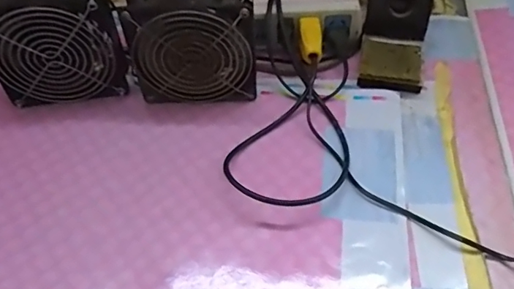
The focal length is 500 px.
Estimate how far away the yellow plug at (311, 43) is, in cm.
54.2
